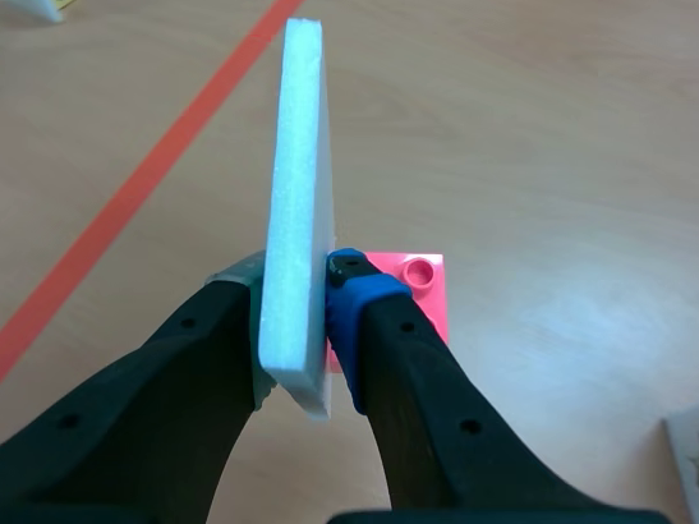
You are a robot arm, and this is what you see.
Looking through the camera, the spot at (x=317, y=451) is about 23.7 centimeters away.
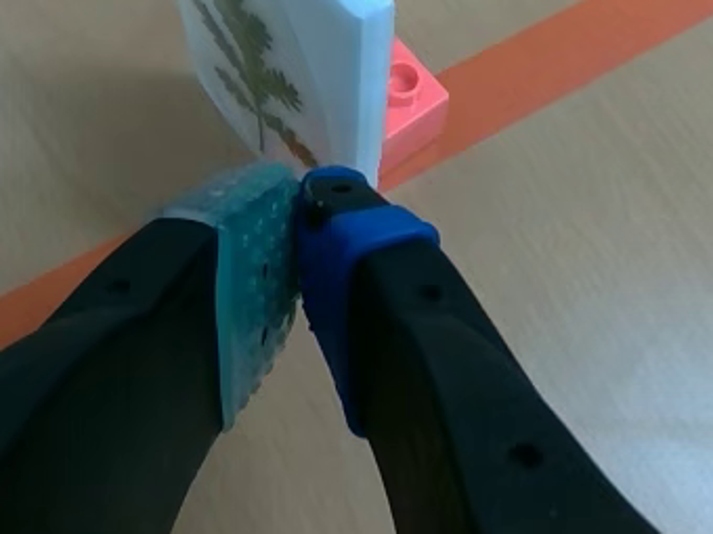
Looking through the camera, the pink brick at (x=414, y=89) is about 17.4 centimeters away.
